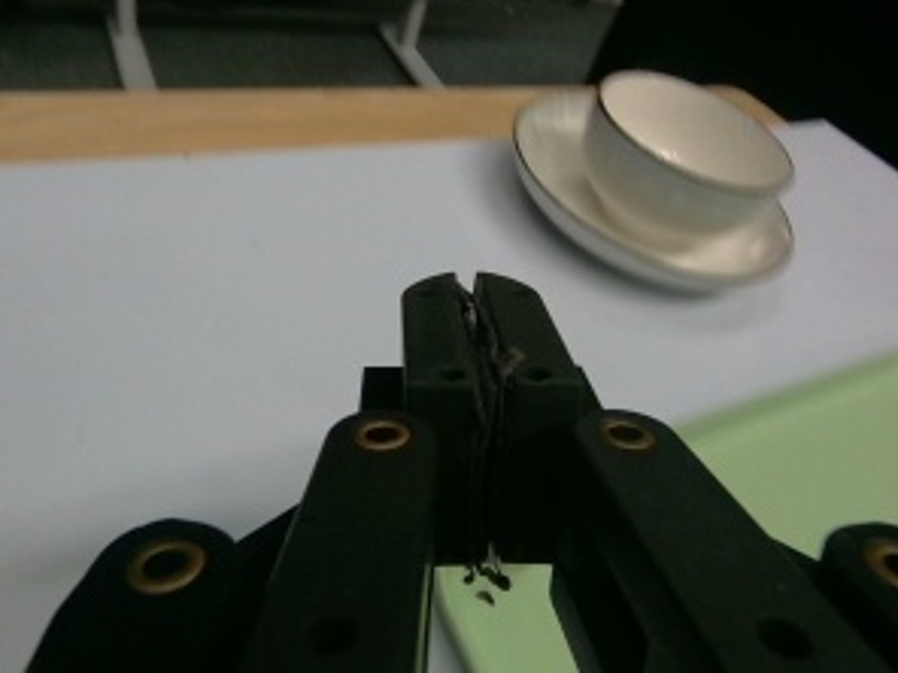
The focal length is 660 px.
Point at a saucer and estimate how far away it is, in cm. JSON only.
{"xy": [726, 259], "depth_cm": 38.0}
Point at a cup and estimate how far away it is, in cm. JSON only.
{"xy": [705, 140], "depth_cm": 40.2}
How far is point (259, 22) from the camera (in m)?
1.810
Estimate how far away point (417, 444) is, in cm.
7.2
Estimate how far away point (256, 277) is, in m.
0.307
